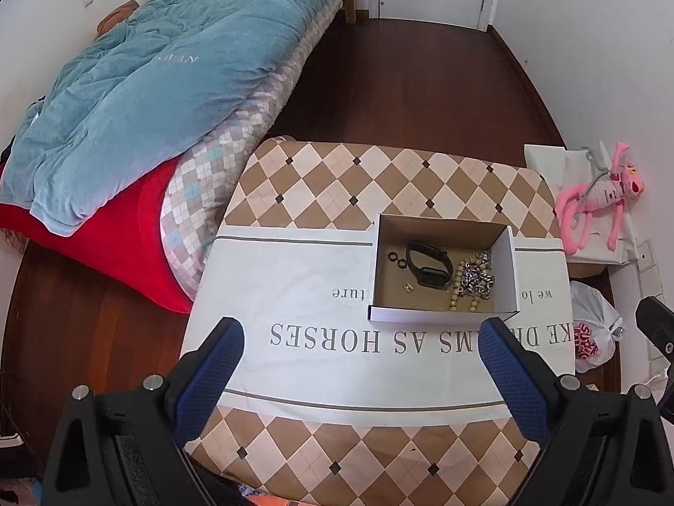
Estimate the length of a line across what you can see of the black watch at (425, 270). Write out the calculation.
Real size ≈ 5.7 cm
Edge pixels: (420, 285), (434, 247)
Size in the image = √((434 − 420)² + (285 − 247)²) = 40 px
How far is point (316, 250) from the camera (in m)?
0.428
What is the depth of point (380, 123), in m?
1.223
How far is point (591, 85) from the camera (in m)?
0.793
